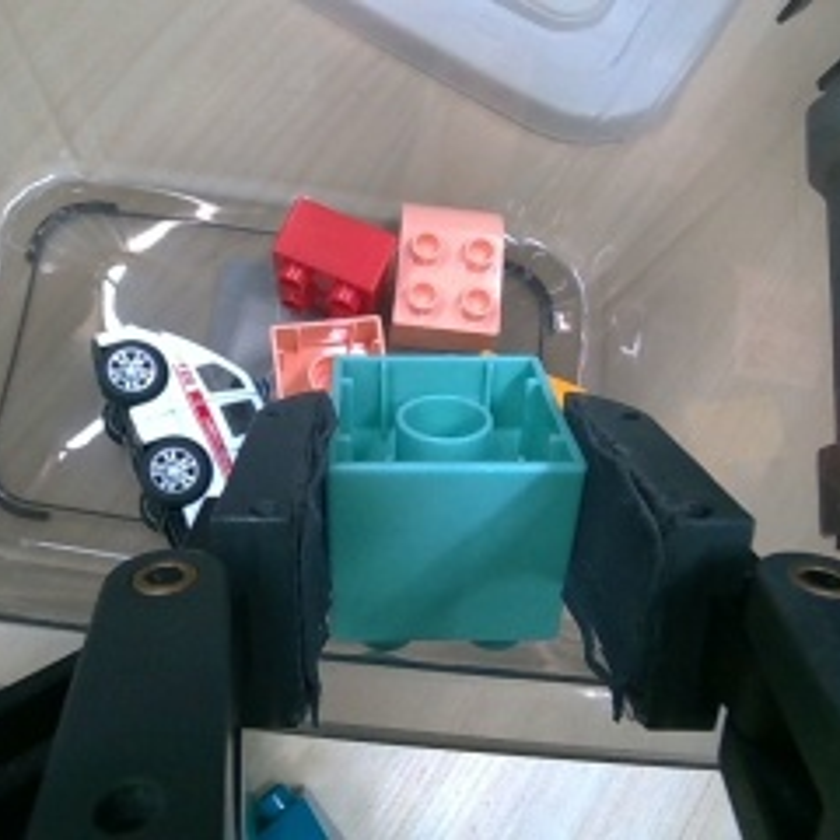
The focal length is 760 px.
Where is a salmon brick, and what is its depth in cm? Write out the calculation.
Location: (449, 271)
Endpoints: (398, 275), (502, 284)
Apparent span = √((502 − 398)² + (284 − 275)²) = 104 px
True span ≈ 3.2 cm
Depth = focal length × true span / apparent span = 760 × 3.2 / 104 = 23.4 cm
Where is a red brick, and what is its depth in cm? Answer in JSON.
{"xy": [334, 257], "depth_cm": 21.5}
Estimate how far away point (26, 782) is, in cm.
6.3
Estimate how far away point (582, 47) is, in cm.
27.4
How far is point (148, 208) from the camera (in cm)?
25.2
